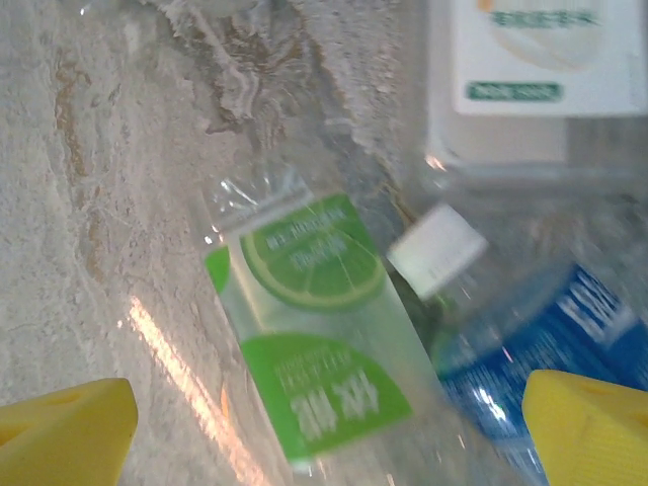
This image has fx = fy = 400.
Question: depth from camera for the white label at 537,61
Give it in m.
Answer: Roughly 0.128 metres

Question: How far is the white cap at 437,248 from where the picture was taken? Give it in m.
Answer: Roughly 0.132 metres

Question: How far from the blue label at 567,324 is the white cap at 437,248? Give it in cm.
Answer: Roughly 4.3 centimetres

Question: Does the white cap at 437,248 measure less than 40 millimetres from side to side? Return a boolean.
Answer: True

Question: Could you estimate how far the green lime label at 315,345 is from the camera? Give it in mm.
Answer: Roughly 121 millimetres

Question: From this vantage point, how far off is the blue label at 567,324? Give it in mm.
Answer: Roughly 113 millimetres

